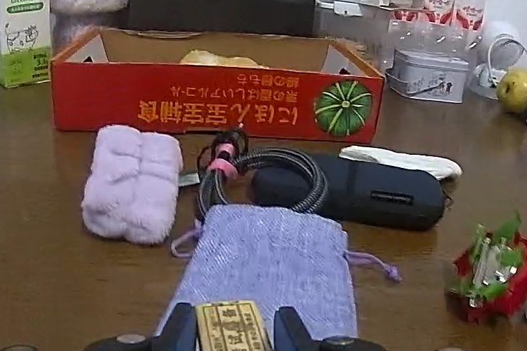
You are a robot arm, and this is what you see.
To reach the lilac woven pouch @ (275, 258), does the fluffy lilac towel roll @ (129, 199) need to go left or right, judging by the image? right
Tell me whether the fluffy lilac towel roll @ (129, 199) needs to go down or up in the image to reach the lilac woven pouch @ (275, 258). down
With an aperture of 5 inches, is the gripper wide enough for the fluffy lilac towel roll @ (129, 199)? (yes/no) Yes
